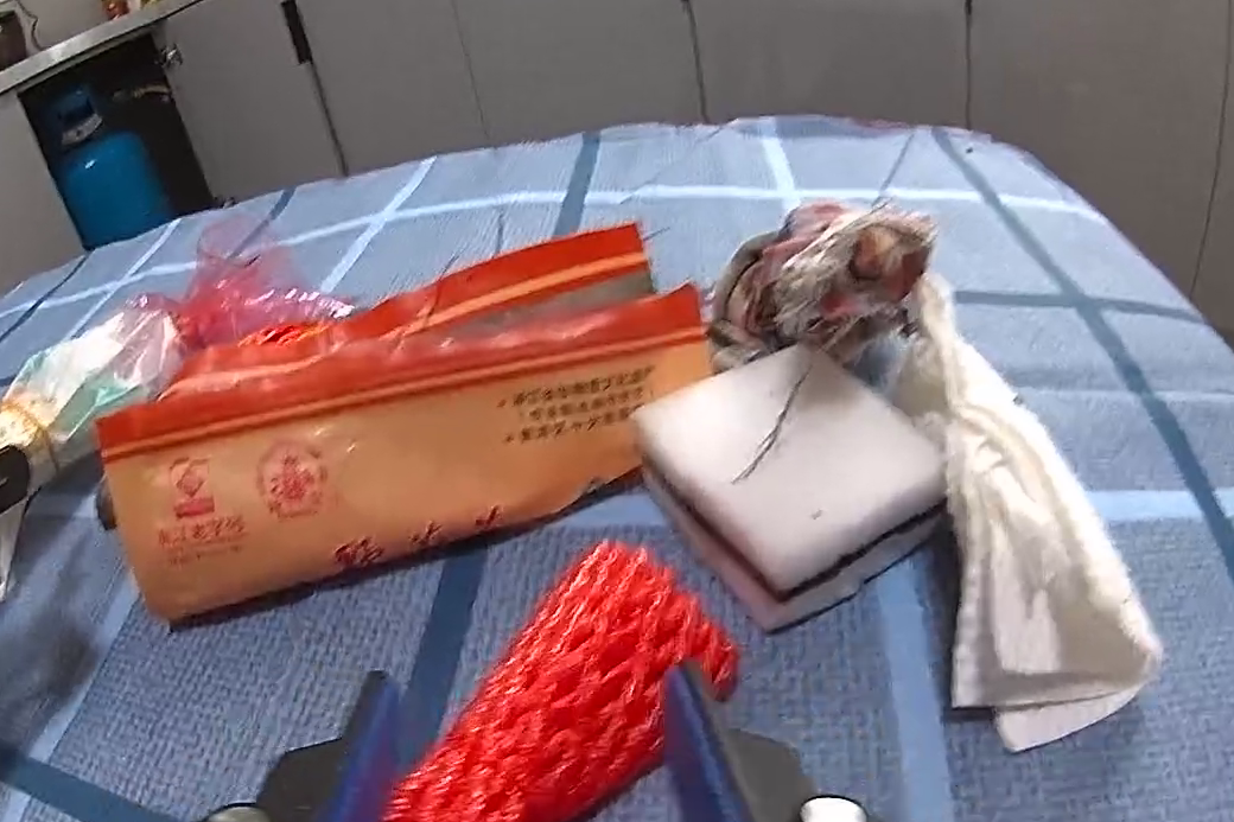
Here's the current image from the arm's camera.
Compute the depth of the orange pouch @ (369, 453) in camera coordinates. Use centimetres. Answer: 17.3 centimetres
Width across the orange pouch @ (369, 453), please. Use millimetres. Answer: 53 millimetres
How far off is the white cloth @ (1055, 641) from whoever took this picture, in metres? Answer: 0.105 metres
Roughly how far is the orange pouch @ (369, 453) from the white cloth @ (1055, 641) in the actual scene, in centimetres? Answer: 15.4 centimetres
